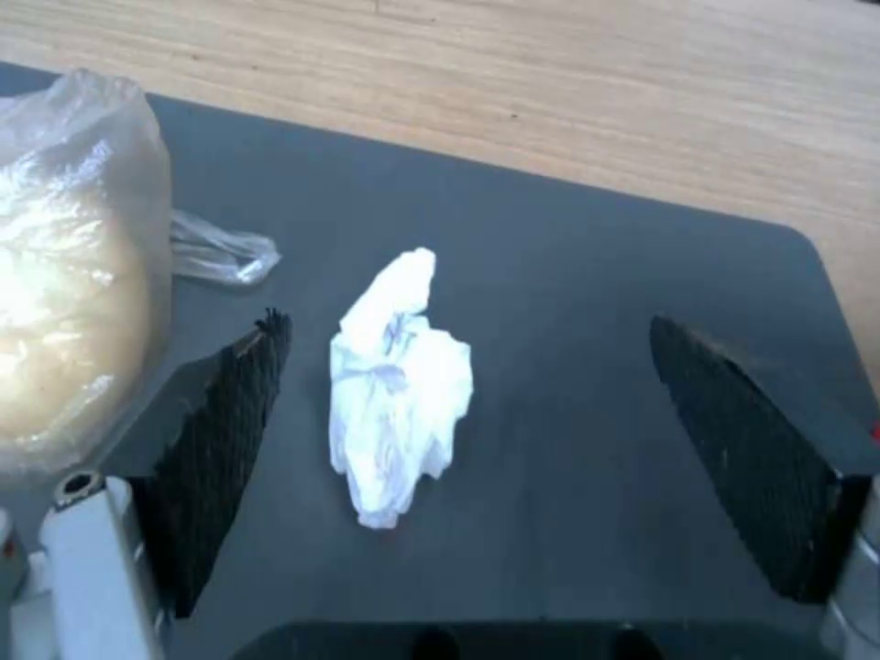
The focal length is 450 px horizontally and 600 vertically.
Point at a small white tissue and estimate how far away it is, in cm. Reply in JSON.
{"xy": [401, 381], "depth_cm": 14.5}
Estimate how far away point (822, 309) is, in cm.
22.4
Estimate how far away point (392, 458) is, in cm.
13.4
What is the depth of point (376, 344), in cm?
13.7
